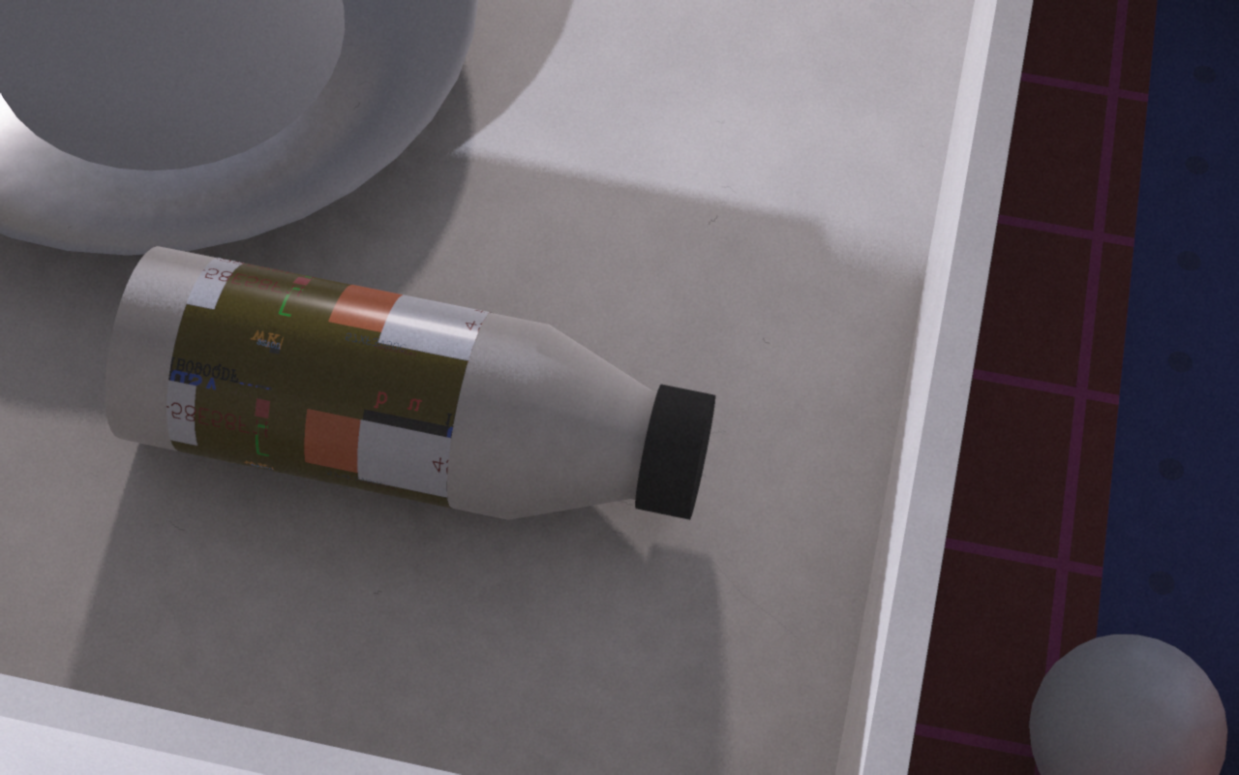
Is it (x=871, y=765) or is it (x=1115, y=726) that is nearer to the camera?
(x=871, y=765)

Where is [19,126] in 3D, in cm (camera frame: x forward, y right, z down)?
(59.5, -15.9, -6.9)

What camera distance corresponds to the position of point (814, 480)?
0.551m

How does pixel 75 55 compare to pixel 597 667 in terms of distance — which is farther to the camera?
pixel 75 55

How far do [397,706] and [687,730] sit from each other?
6.7 cm

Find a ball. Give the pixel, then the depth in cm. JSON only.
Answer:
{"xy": [1128, 712], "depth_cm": 47.8}

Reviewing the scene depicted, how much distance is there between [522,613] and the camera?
0.530 metres

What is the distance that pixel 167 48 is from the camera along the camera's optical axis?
61.1 cm

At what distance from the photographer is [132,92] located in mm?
603

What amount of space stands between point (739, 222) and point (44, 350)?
0.596 ft

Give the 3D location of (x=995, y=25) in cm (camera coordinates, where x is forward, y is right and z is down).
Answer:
(47.6, 8.0, -7.7)

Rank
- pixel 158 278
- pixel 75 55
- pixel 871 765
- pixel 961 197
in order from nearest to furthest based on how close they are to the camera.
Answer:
pixel 871 765 → pixel 961 197 → pixel 158 278 → pixel 75 55

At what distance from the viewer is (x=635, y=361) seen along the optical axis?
568 mm

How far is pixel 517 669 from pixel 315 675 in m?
0.047

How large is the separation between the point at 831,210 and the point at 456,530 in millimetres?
136

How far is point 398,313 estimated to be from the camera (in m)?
0.519

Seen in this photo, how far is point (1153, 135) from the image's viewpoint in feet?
2.012

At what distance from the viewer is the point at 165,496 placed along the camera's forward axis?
54.4 centimetres
